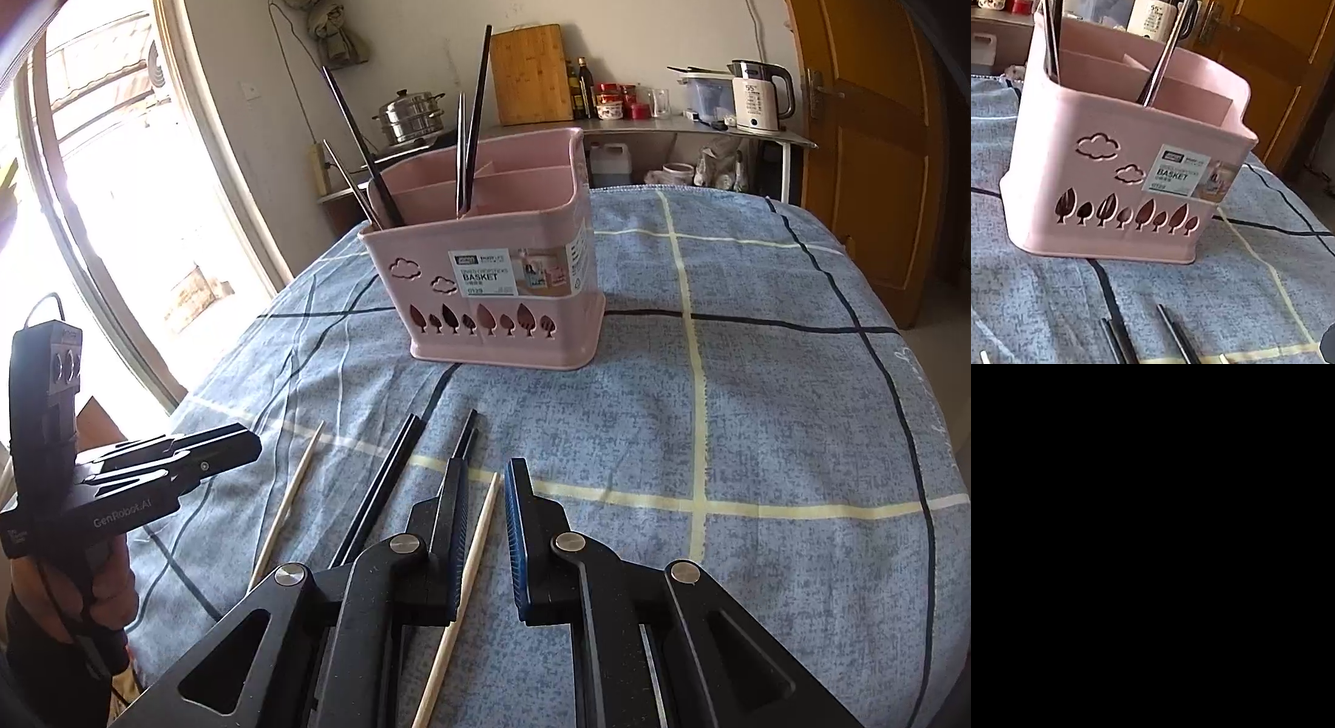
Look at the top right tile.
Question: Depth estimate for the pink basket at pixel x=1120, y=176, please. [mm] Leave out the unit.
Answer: 242

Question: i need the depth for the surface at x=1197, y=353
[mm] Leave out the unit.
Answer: 225

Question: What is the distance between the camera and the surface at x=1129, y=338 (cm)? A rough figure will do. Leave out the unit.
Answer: 21

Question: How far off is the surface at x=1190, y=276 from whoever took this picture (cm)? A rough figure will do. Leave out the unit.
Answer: 29

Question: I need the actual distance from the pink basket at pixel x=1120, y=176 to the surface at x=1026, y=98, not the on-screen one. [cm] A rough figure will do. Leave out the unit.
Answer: 9

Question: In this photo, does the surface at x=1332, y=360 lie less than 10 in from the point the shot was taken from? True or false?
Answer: true

